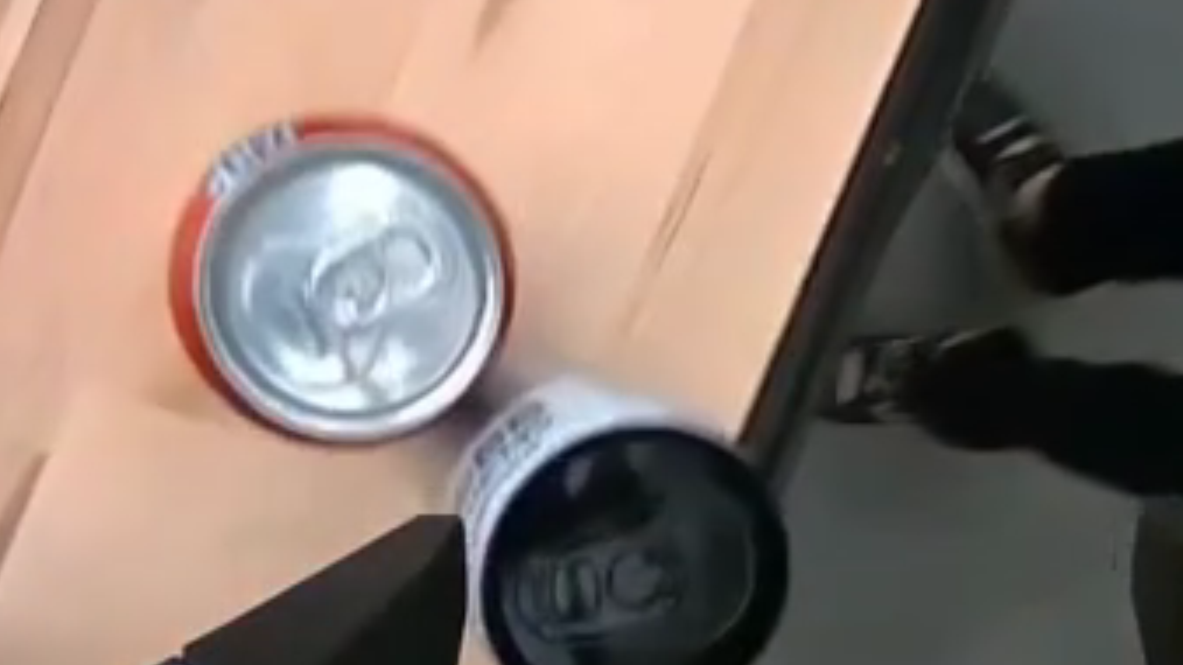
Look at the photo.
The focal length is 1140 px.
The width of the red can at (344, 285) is 57 mm.
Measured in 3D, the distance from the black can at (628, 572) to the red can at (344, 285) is 72 mm.
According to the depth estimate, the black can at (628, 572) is 196 mm from the camera.
